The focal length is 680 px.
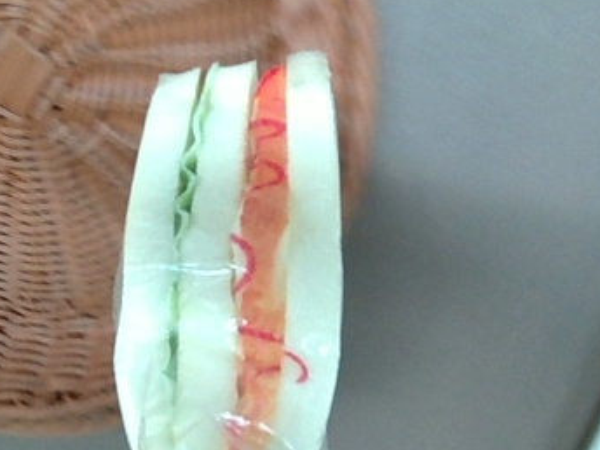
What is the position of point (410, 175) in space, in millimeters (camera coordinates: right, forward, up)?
(48, 297, 21)

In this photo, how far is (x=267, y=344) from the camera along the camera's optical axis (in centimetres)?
14.4

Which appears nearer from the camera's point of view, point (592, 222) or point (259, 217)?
point (259, 217)

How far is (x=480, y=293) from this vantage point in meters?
0.31

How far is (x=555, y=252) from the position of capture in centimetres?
29.9

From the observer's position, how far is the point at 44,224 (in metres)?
0.30

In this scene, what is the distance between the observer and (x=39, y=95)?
0.29 meters

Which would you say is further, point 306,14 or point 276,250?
point 306,14

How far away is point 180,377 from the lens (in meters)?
0.14

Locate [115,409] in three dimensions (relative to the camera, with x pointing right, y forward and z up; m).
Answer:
(-0.076, 0.271, -0.076)

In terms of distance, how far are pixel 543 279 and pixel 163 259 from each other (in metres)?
0.21

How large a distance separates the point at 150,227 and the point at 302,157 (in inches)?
1.62

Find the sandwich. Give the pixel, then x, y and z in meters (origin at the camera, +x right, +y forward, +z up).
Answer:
[229,358], at (-0.015, 0.141, -0.028)

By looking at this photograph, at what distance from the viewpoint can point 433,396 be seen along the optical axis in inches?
12.60

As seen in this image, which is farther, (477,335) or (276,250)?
(477,335)

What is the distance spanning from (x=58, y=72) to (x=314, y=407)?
205 millimetres

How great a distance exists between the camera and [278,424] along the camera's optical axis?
0.455ft

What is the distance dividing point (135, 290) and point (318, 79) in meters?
0.08
